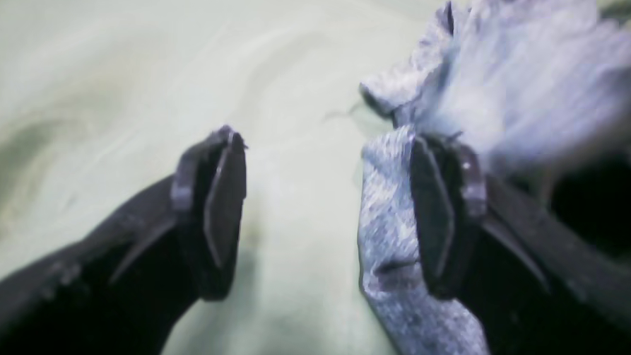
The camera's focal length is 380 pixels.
How far from the camera would you say the green cloth at 86,70 is? 26.4 centimetres
Can you tell if the surface at 226,17 is more than 70 centimetres away from the camera? (yes/no) No
the surface at 313,93 vs the surface at 138,271, which is further away The surface at 313,93
